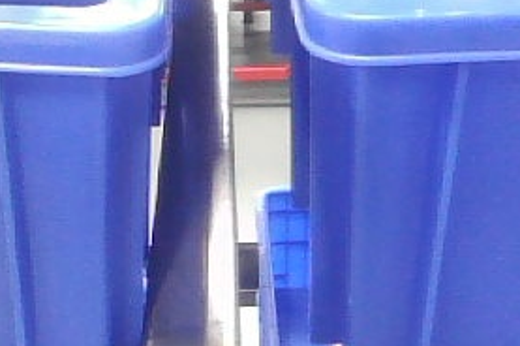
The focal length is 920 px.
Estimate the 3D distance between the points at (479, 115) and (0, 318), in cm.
17.6
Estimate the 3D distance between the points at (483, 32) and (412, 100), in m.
0.034
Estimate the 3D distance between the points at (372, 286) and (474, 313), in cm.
3.9
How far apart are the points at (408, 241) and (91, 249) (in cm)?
10.6
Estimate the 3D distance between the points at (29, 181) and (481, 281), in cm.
15.6
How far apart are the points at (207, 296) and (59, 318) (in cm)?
8.0
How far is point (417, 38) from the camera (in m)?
0.253
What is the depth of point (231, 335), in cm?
36.7
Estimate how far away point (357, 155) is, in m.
0.293
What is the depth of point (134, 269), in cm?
34.8
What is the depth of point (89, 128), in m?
0.286
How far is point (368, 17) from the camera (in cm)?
25.1
